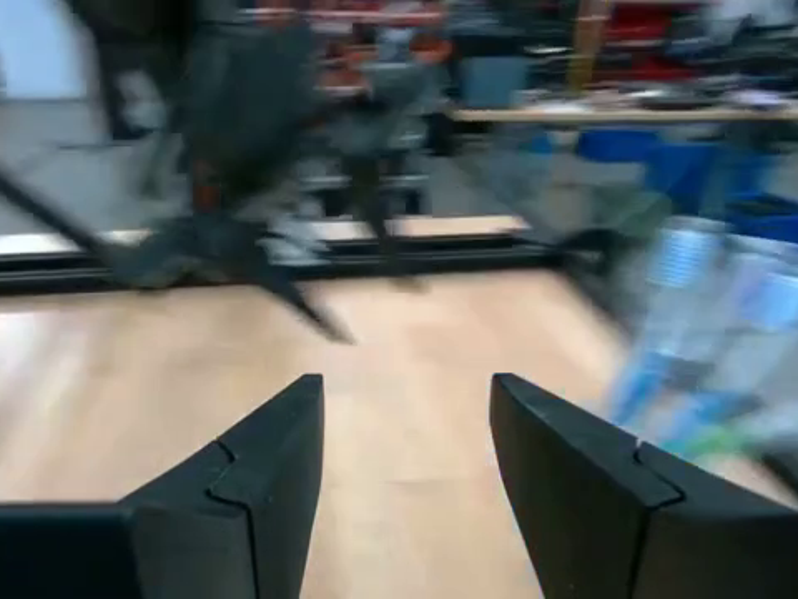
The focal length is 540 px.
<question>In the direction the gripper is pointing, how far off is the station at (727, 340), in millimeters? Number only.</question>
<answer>152</answer>
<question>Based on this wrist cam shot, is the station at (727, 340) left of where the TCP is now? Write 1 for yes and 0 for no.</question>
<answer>0</answer>
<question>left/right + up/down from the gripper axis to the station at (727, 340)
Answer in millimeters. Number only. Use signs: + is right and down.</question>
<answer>179, 58</answer>
